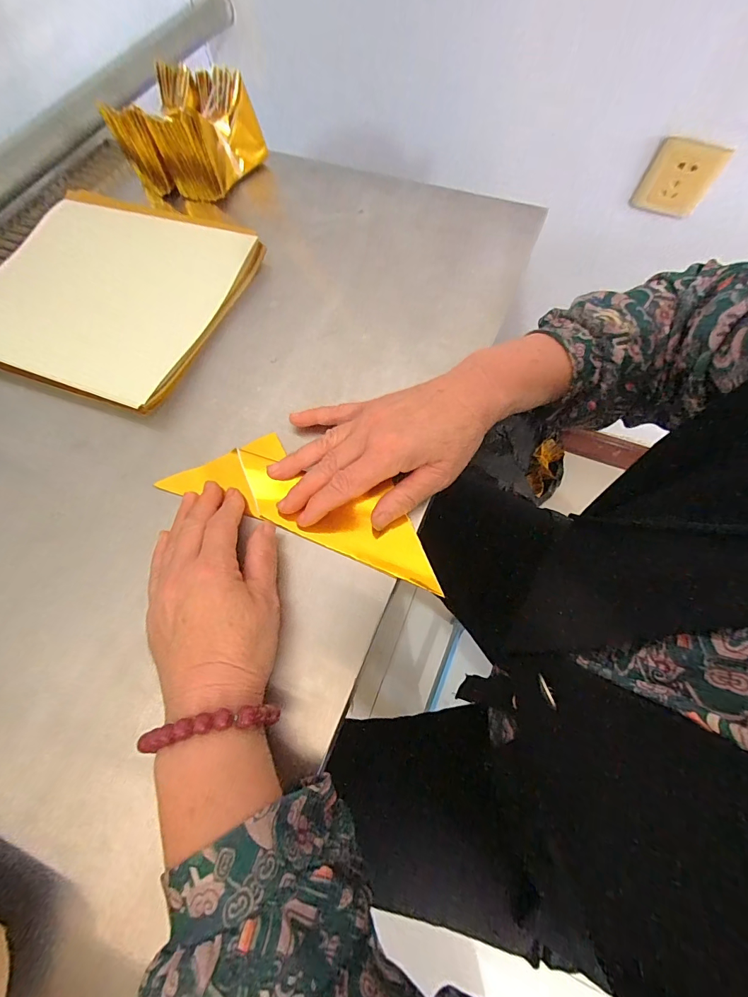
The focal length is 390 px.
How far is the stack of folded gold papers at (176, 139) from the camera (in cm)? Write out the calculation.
Opposite edges: (155, 64), (233, 188)
Actual span ≈ 16.6 cm
Span in the image = √((233 − 155)² + (188 − 64)²) = 146 px
Distance from the camera = focal length × actual span / span in the image = 390 × 16.6 / 146 = 44.3 cm
